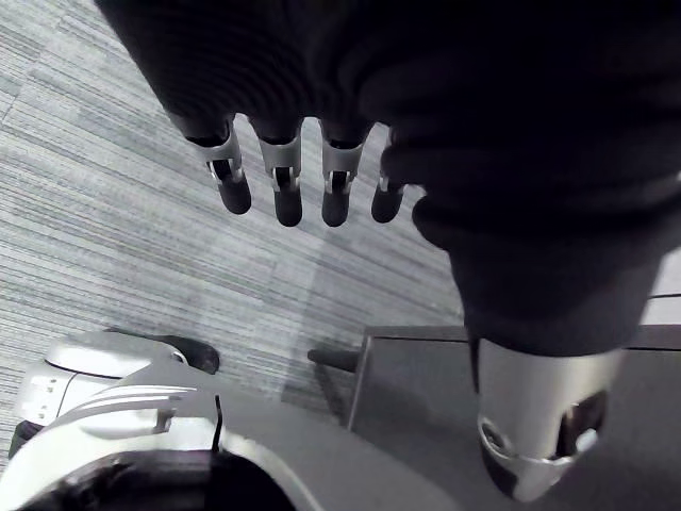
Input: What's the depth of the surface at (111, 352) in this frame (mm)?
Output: 271 mm
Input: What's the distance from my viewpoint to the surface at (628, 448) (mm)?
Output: 188 mm
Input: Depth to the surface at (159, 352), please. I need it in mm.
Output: 321 mm
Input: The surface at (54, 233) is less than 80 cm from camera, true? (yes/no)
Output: Yes
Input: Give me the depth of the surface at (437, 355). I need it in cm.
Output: 34.3 cm
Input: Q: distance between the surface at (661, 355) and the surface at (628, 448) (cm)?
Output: 5.9 cm
